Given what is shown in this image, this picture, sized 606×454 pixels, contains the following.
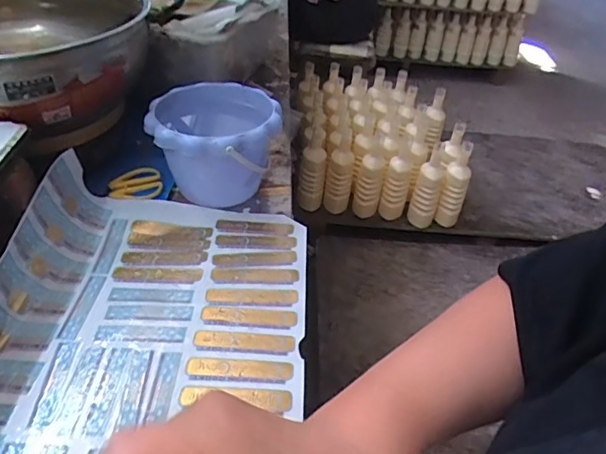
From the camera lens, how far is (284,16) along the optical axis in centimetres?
120.5

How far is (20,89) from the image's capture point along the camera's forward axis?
1.615 ft

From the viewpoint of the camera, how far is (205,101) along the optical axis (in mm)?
662

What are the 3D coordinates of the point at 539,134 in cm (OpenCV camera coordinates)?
(108.1, -42.1, 227.7)

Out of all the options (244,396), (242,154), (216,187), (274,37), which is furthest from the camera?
(274,37)

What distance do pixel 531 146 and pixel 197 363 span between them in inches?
81.76

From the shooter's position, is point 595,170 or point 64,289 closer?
point 64,289

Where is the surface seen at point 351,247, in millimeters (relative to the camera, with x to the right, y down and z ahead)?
(142, 61, 1460)

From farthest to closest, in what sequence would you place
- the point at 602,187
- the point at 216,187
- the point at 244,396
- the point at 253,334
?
1. the point at 602,187
2. the point at 216,187
3. the point at 253,334
4. the point at 244,396

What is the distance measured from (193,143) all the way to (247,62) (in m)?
0.419

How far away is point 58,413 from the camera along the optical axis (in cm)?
40.7

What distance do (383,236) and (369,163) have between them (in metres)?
0.231

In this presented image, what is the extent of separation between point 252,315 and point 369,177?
1.116m

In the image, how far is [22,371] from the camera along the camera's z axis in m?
0.435

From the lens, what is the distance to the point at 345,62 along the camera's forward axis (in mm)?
2146

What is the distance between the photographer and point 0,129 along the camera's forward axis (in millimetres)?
489

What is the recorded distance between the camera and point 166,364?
447mm

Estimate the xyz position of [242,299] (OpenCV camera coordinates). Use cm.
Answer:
(-6.2, 7.4, 51.0)

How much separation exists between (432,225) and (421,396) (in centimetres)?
135.7

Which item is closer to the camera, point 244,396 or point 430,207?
point 244,396

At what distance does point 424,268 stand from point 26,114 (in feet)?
3.698

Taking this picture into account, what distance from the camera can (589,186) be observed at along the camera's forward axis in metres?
1.801

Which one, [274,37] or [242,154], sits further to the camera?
[274,37]
